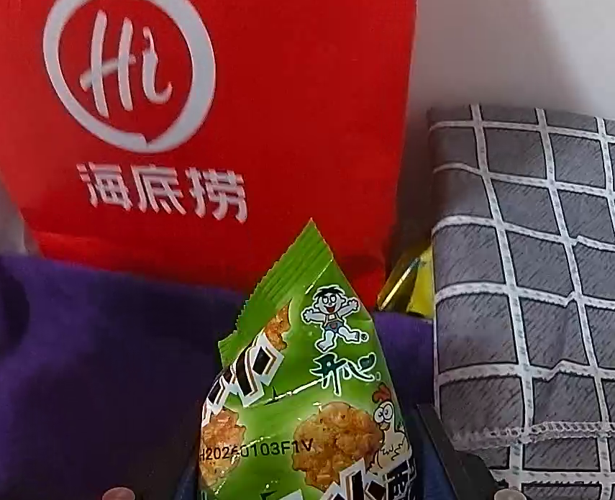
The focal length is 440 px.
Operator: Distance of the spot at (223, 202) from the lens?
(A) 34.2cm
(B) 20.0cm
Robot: B
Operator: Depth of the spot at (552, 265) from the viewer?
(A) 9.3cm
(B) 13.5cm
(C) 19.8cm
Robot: C
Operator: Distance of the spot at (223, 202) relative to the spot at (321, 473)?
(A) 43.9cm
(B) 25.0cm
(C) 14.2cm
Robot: C
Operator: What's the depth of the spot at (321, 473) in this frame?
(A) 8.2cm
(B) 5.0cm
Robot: A
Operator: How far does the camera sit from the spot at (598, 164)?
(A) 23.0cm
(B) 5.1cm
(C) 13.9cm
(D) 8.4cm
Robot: A
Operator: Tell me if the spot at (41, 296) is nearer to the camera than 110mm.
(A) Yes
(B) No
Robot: B
